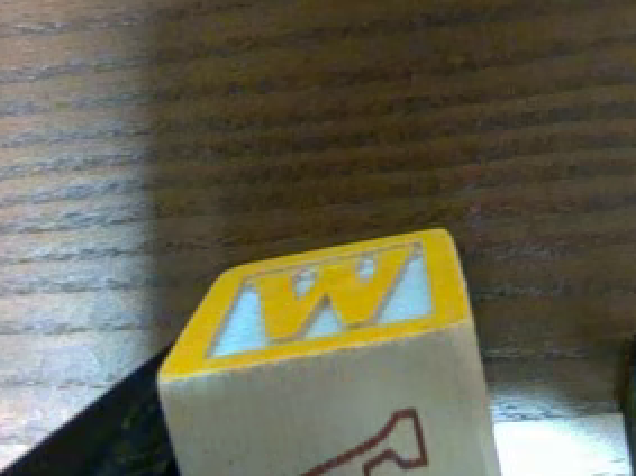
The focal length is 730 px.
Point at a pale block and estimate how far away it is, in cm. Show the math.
Pixel: (322, 376)
Edge pixels: (174, 441), (483, 382)
Span in the image = √((483 − 174)² + (441 − 382)²) = 315 px
True span ≈ 2.9 cm
Distance from the camera = focal length × true span ÷ span in the image = 730 × 2.9 ÷ 315 = 6.7 cm
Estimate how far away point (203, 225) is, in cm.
9.4
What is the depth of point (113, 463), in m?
0.07
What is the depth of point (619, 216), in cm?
9.3
